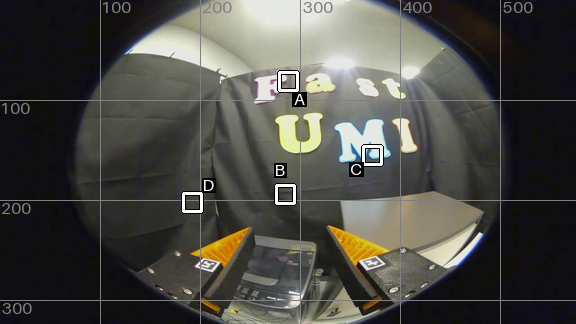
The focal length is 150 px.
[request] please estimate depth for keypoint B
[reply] approx. 37.5 inches
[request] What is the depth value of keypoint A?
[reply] approx. 39.8 inches
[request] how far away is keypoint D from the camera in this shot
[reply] approx. 28.3 inches
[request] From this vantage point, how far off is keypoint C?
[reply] approx. 34.5 inches
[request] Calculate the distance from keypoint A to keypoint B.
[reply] approx. 39.8 inches
